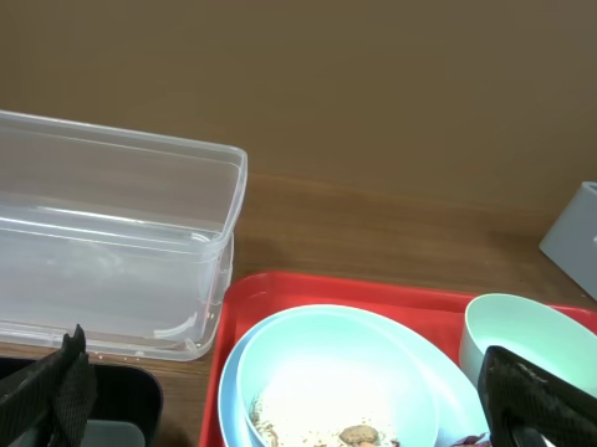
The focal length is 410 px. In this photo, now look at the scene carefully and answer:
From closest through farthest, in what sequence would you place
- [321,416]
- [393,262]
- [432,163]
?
[321,416]
[393,262]
[432,163]

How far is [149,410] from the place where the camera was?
23.5cm

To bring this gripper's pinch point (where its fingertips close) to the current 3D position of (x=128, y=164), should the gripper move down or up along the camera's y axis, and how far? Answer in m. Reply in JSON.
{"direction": "up", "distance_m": 0.094}

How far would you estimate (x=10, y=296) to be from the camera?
0.980 ft

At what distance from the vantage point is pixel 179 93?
1.806 feet

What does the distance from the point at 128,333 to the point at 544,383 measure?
0.289 m

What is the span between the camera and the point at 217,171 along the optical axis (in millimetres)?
400

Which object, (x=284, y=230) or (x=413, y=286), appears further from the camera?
(x=284, y=230)

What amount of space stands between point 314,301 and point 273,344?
0.099 meters

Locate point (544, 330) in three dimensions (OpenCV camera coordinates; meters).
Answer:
(0.213, 0.093, 0.353)

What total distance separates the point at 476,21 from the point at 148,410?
0.576m

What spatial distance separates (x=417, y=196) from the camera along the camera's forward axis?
63.4 centimetres

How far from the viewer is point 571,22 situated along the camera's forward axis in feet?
1.766

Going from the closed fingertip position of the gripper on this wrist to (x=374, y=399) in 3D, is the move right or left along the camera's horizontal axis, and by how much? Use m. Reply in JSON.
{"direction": "right", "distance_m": 0.056}

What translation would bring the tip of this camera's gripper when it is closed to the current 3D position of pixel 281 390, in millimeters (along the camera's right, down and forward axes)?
(-8, 78, 174)

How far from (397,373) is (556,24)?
1.725ft

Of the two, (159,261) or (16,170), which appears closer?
(159,261)

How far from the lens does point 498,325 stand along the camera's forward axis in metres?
0.360

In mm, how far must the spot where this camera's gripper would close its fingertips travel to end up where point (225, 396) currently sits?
178

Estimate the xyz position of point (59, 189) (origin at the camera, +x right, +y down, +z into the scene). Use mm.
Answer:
(-253, -36, 416)

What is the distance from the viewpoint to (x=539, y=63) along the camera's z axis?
22.13 inches

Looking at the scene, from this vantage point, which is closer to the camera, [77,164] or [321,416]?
[321,416]

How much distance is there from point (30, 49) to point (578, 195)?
2.378 feet

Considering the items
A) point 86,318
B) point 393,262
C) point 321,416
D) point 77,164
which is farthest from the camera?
point 393,262

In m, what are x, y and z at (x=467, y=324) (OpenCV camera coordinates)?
(0.128, 0.077, 0.310)

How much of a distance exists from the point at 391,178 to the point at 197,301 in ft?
1.388

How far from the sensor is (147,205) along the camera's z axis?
425 millimetres
